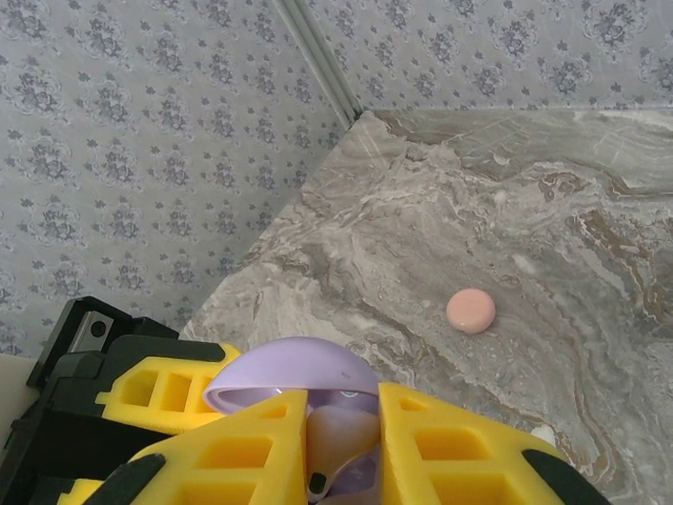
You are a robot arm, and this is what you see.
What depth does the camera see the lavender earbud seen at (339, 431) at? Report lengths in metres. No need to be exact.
The depth is 0.09 metres.
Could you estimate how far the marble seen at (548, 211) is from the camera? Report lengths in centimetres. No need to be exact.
47 centimetres.
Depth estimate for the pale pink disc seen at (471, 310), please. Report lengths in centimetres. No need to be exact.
Around 42 centimetres.
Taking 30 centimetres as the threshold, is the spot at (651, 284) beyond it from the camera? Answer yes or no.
yes
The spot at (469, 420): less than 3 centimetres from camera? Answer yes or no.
no
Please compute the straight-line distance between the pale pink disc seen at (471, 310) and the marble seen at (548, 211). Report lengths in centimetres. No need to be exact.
I get 16 centimetres.
